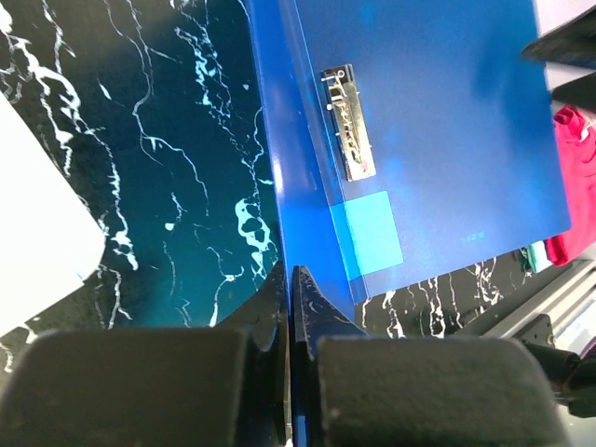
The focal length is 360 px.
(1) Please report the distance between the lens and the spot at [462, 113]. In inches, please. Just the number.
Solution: 13.5
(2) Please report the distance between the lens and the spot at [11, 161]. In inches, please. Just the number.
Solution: 8.0
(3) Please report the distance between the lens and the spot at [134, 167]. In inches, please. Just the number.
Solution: 9.4
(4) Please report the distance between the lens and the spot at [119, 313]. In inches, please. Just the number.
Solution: 9.0
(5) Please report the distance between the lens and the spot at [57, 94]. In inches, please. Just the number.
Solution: 8.5
